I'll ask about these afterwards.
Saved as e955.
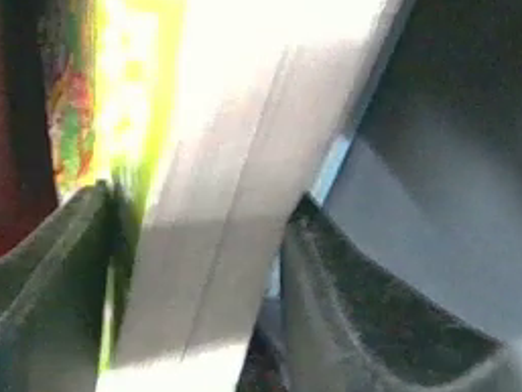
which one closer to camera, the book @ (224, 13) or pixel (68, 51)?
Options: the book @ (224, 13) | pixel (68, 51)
the book @ (224, 13)
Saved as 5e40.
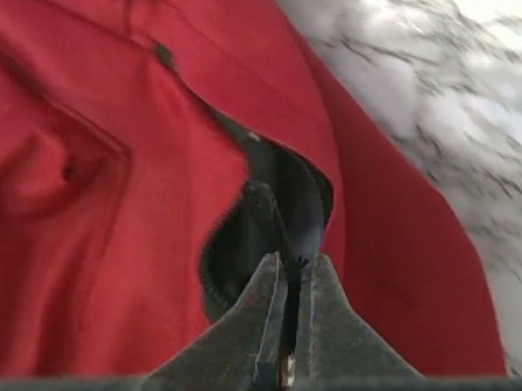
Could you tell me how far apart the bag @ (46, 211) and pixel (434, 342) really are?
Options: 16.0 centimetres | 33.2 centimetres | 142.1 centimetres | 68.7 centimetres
16.0 centimetres
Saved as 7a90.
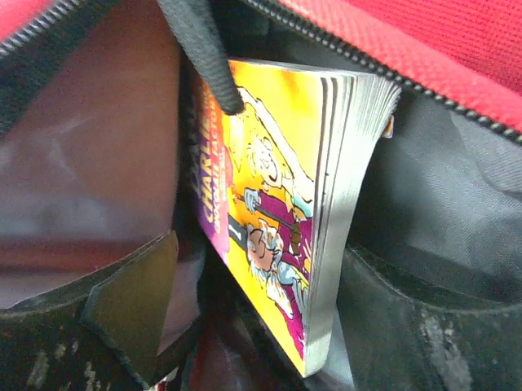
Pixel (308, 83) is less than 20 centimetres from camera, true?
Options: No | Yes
Yes
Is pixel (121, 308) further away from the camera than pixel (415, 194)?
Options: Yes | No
No
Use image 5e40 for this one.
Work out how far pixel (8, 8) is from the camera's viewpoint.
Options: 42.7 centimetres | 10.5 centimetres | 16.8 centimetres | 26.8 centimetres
26.8 centimetres
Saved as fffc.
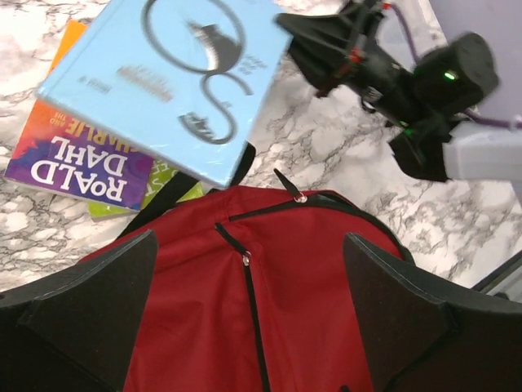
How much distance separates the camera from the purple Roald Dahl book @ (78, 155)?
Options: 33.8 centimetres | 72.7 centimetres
33.8 centimetres
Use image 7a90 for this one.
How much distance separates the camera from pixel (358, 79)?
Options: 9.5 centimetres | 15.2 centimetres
9.5 centimetres
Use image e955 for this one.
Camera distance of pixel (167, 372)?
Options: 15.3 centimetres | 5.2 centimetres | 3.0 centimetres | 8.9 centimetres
15.3 centimetres
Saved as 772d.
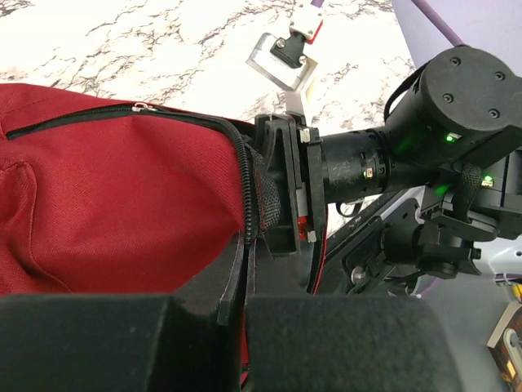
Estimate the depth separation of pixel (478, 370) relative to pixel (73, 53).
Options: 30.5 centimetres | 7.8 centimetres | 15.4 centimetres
30.5 centimetres
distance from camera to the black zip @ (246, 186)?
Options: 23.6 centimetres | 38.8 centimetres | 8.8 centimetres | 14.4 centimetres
14.4 centimetres
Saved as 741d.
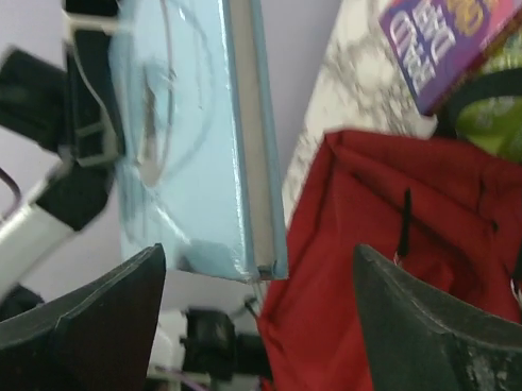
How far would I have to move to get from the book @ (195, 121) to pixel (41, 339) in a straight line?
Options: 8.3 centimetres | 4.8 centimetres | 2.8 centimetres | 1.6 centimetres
8.3 centimetres
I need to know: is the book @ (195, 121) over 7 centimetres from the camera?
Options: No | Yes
Yes
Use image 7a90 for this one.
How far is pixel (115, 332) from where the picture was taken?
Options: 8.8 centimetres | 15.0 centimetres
8.8 centimetres
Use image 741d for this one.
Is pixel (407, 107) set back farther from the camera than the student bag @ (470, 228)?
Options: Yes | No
Yes
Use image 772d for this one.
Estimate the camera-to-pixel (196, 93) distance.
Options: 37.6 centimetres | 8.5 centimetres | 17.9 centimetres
37.6 centimetres
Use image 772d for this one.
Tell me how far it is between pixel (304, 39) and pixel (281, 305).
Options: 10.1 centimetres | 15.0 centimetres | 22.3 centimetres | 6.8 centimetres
22.3 centimetres
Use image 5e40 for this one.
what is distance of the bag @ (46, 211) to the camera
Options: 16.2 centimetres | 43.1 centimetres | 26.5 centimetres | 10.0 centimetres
26.5 centimetres
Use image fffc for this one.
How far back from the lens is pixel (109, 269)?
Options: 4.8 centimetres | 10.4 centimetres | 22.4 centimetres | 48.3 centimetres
10.4 centimetres
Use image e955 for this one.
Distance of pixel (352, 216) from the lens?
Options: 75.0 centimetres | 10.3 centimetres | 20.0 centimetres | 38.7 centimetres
20.0 centimetres
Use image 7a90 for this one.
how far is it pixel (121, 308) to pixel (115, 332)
0.7 centimetres
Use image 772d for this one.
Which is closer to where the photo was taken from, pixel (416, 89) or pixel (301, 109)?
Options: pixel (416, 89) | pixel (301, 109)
pixel (416, 89)
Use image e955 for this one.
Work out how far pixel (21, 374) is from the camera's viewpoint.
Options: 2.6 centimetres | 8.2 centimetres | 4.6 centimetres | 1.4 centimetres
8.2 centimetres
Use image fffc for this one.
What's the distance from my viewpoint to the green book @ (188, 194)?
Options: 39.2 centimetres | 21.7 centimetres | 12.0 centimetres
39.2 centimetres
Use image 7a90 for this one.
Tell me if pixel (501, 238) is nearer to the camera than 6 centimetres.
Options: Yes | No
No
